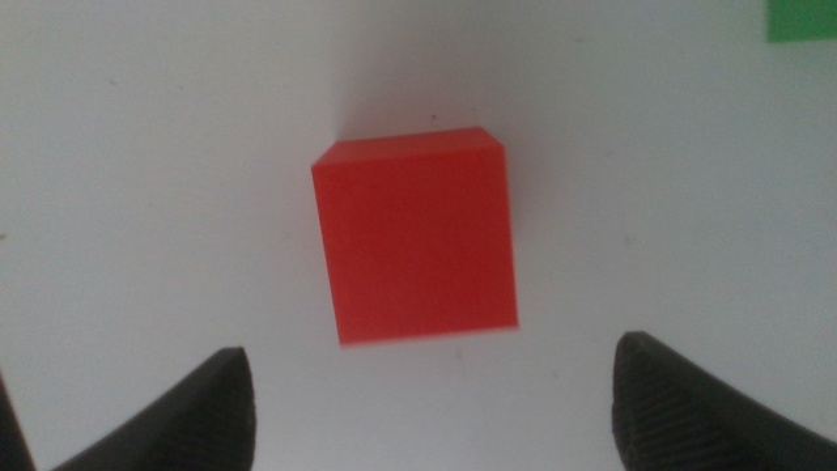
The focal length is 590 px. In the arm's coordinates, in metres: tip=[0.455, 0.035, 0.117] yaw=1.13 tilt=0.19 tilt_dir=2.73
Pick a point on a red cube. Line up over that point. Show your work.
Red cube: pixel (417, 236)
Spot straight below the gripper: (439, 328)
Offset right in the image ≈ -0.005 m
Offset up in the image ≈ 0.024 m
Image right, in the arm's axes = (cos(yaw), sin(yaw)) = (cos(1.13), sin(1.13)) = (0.427, 0.904)
Image up, in the arm's axes = (-sin(yaw), cos(yaw)) = (-0.904, 0.427)
Move = offset right × image right + offset up × image up = -0.005 × (0.427, 0.904) + 0.024 × (-0.904, 0.427) = (-0.024, 0.006) m
Goal = tip + move = (0.455, 0.035) + (-0.024, 0.006) = (0.431, 0.041) m
Distance to move = √((-0.024)² + 0.006²) = 0.025 m
Lined up before the move (within 0.02 m)? 0.025 ≥ 0.02, so no
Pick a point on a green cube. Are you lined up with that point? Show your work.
Green cube: pixel (799, 20)
Spot straight below the gripper: (439, 328)
Offset right in the image ≈ 0.114 m
Offset up in the image ≈ 0.076 m
Image right, in the arm's axes = (cos(yaw), sin(yaw)) = (cos(1.13), sin(1.13)) = (0.427, 0.904)
Image up, in the arm's axes = (-sin(yaw), cos(yaw)) = (-0.904, 0.427)
Move = offset right × image right + offset up × image up = 0.114 × (0.427, 0.904) + 0.076 × (-0.904, 0.427) = (-0.020, 0.136) m
Goal = tip + move = (0.455, 0.035) + (-0.020, 0.136) = (0.435, 0.171) m
Distance to move = √((-0.020)² + 0.136²) = 0.137 m
Lined up (within 0.02 m)? 0.137 ≥ 0.02, so no
